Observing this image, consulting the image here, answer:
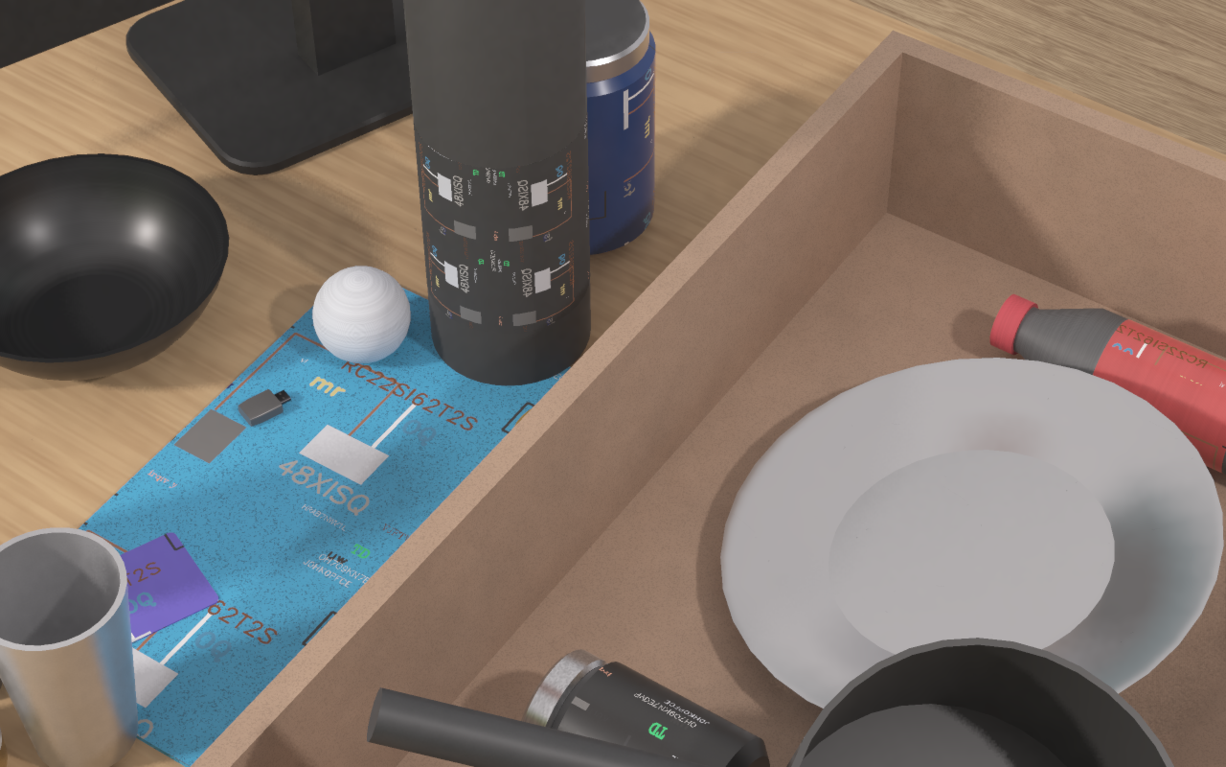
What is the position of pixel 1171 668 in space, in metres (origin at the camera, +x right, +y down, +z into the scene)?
(0.270, 0.138, 1.191)

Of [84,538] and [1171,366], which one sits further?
[1171,366]

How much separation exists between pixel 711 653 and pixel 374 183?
39.6 centimetres

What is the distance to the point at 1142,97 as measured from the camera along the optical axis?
2.779 meters

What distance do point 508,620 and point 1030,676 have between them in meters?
0.277

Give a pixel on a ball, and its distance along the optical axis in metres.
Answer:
[361,314], 1.300 metres

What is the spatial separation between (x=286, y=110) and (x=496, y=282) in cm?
26.9

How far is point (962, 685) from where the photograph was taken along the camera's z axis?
3.494ft

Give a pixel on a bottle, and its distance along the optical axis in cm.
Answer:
[1125,364], 126.5 cm

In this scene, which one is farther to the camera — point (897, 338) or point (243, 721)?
point (897, 338)

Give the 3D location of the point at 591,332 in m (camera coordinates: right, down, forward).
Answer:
(-0.012, -0.028, 1.357)

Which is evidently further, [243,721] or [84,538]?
[84,538]

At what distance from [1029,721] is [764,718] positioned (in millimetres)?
143

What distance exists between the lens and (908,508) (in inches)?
48.53

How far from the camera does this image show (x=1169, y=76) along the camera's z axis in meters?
2.804

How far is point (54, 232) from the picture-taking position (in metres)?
1.388

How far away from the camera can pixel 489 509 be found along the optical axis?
1.125 metres

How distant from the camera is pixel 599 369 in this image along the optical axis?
1.170m

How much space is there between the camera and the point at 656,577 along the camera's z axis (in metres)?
1.232
